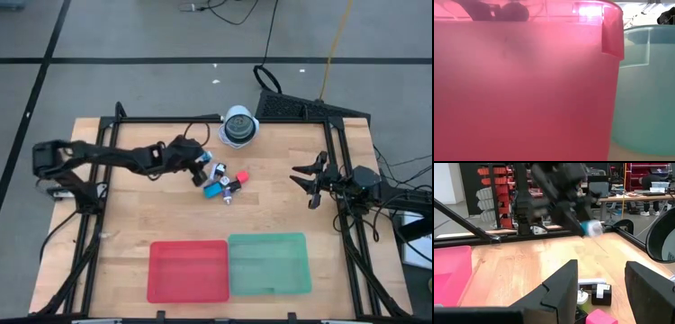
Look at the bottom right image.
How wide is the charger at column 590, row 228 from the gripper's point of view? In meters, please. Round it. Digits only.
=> 0.04
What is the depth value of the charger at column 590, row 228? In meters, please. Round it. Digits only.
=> 0.38
